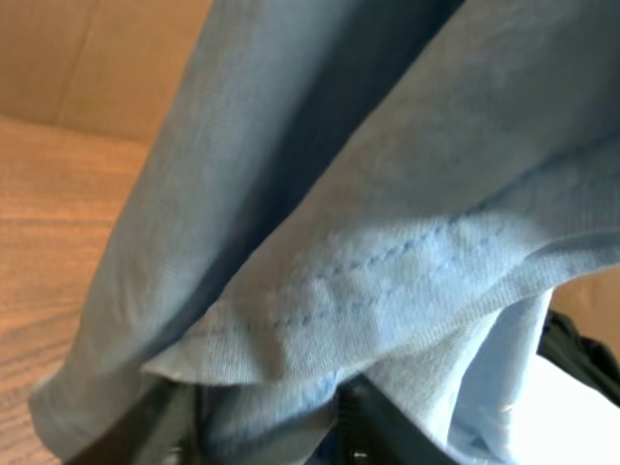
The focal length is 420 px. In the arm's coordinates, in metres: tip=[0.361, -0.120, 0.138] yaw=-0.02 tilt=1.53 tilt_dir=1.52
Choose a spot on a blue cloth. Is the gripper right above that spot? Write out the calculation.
Blue cloth: pixel (406, 169)
Where the gripper would land: (267, 382)
Error right in the image: about -0.009 m, ignoring height (the point only appears right of the landing spot because of the viewpoint)
Error up in the image: about -0.008 m, ignoring height (the point only appears above the landing spot because of the viewpoint)
Image right, in the arm's axes = (cos(yaw), sin(yaw)) = (cos(-0.02), sin(-0.02)) = (1.000, -0.020)
Image up, in the arm's axes = (-sin(yaw), cos(yaw)) = (0.020, 1.000)
Move = error right * image right + error up * image up = -0.009 * (1.000, -0.020) + (-0.008) * (0.020, 1.000) = (-0.009, -0.008) m
Goal = tip + move = (0.361, -0.120) + (-0.009, -0.008) = (0.352, -0.128) m
Distance to move = sqrt((-0.009)^2 + (-0.008)^2) = 0.012 m
Lined up (within 0.02 m)? 0.012 < 0.02, so yes
